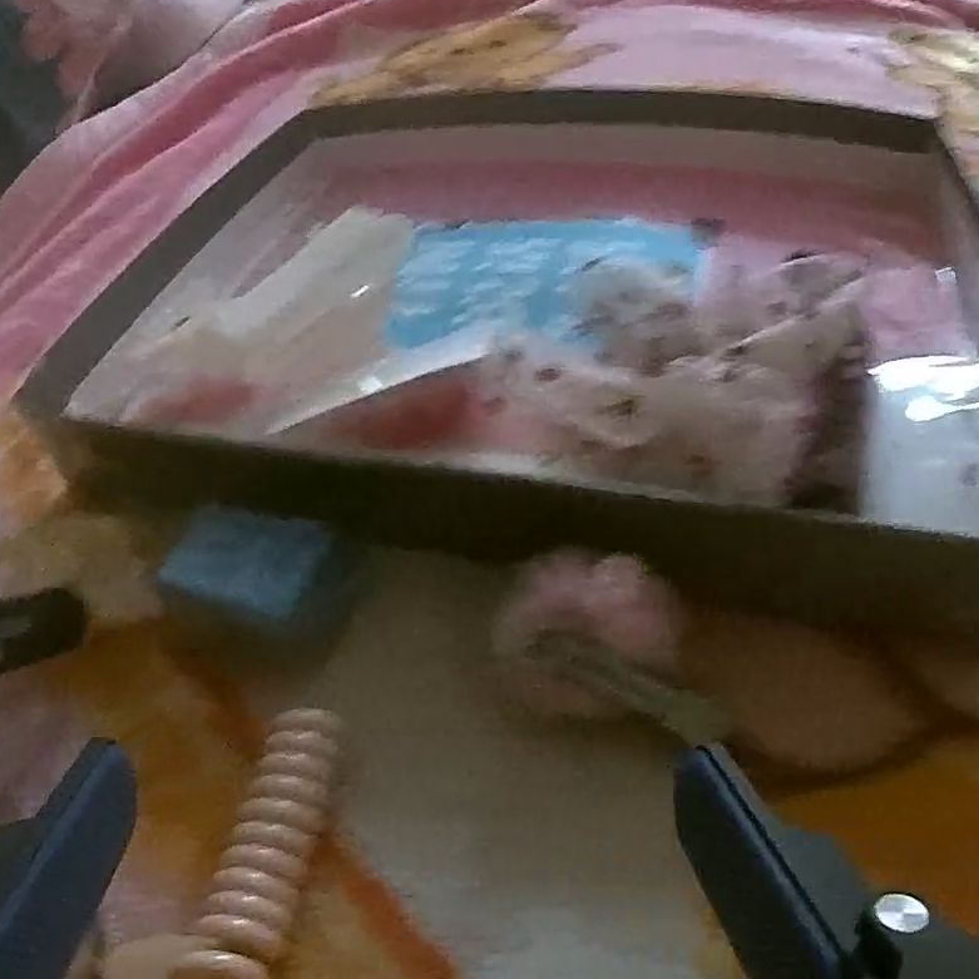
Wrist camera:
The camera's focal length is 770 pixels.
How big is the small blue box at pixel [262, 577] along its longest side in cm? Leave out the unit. 4.8
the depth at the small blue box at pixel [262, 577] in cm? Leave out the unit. 17.6
